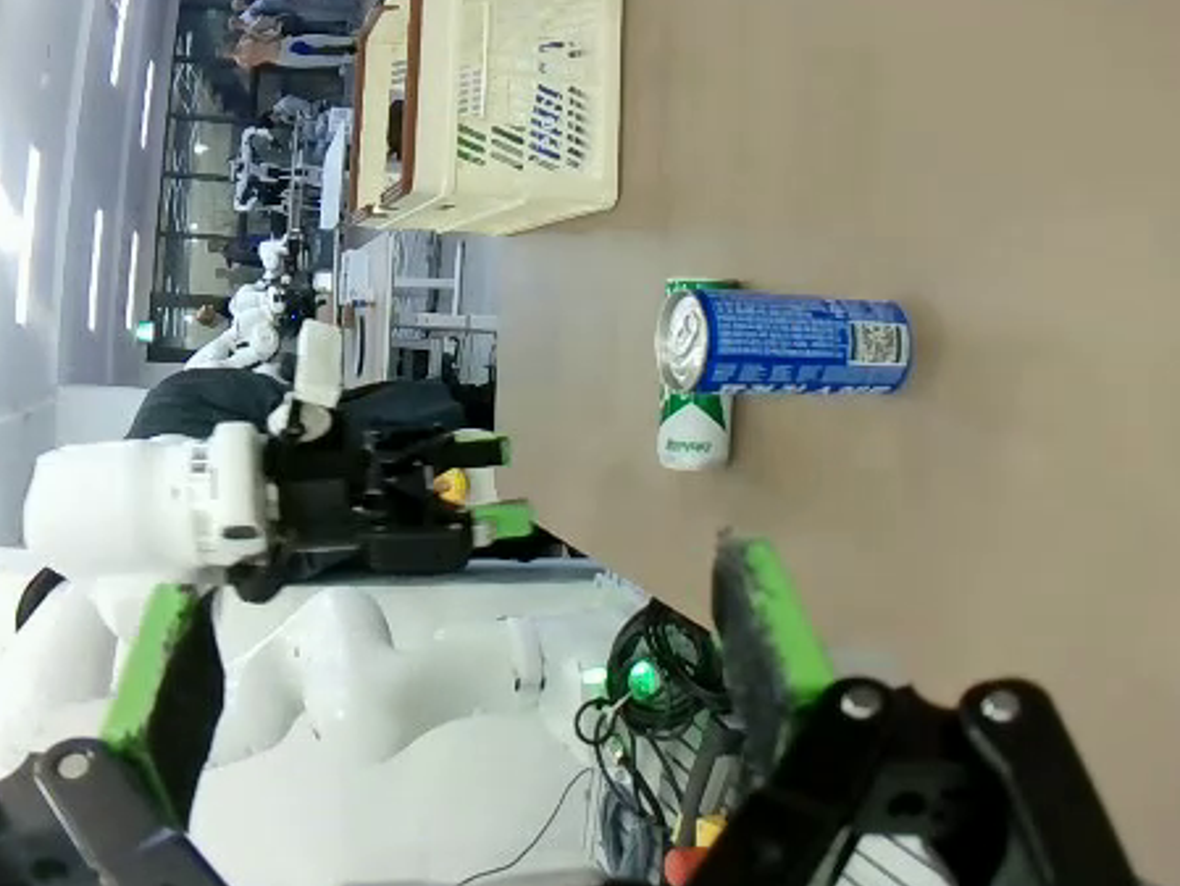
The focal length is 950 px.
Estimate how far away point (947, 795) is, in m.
0.088
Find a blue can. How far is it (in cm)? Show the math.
Position in the image: (792, 343)
Edge pixels: (784, 295), (784, 393)
Apparent size = 393 - 295 = 98 px
Real size ~ 4.9 cm
Depth = focal length * real size / apparent size = 950 * 4.9 / 98 = 47.5 cm
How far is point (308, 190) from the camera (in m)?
5.019
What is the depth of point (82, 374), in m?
4.656
